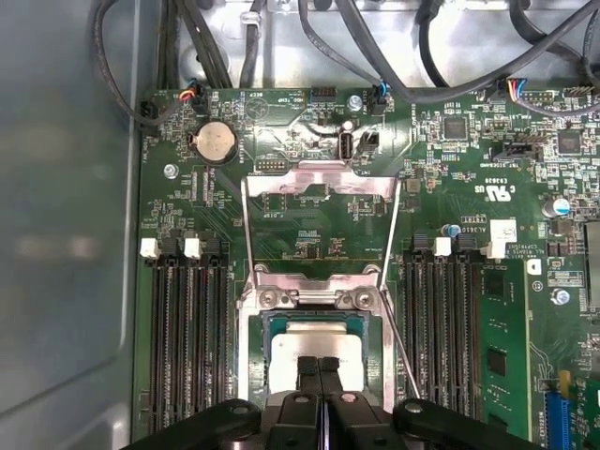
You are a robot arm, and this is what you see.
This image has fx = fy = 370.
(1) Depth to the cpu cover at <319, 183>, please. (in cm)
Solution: approx. 18.3 centimeters
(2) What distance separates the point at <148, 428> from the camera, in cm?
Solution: approx. 17.8 centimeters
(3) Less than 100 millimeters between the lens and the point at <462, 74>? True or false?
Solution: false
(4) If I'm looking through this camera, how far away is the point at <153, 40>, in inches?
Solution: approx. 8.1 inches
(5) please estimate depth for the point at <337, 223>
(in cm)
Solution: approx. 18.8 centimeters
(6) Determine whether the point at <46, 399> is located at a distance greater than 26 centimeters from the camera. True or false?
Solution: false
